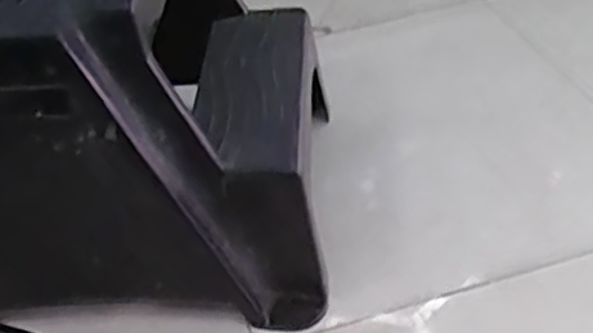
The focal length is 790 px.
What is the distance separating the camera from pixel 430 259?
1.00 meters

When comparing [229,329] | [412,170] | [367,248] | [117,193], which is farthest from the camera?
[412,170]

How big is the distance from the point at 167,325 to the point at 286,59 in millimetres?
356

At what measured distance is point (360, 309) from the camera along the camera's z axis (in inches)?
37.29

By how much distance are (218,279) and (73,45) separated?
33.4 centimetres

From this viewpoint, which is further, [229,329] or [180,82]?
[180,82]

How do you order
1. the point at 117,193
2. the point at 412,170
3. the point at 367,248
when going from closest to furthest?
the point at 117,193, the point at 367,248, the point at 412,170

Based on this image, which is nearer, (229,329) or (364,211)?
(229,329)

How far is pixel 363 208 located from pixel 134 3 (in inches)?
18.09

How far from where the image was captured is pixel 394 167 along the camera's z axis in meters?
1.13

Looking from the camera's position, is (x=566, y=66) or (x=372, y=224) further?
(x=566, y=66)

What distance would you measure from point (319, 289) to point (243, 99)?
244 mm

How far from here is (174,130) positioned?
0.82 meters

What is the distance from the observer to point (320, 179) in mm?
1115

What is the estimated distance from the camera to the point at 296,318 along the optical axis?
95.1cm

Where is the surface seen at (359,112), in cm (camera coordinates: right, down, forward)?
(9.5, -8.3, 121.0)

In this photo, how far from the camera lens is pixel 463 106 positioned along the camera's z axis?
1205 millimetres

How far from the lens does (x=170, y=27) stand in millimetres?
1048

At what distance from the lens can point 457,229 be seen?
1042 mm

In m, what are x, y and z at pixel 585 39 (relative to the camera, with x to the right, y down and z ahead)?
(0.475, -0.210, 1.322)

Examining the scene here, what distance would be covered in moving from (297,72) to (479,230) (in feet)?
1.02

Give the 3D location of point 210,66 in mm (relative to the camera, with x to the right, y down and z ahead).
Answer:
(-112, -130, 1016)

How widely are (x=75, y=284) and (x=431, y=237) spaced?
0.45m
